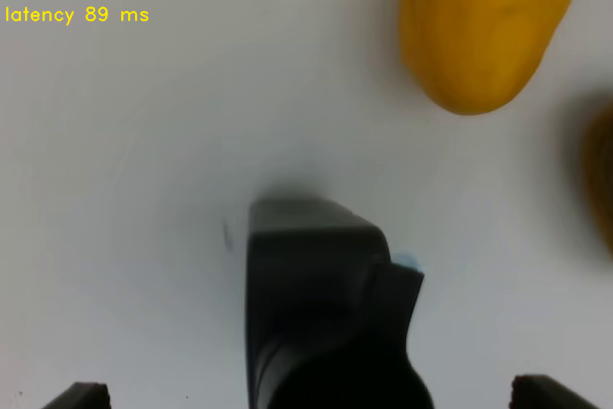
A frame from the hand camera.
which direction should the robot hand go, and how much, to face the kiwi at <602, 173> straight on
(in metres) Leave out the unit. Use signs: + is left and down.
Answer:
[-0.113, -0.028]
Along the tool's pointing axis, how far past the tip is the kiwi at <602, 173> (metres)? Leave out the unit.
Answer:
0.086
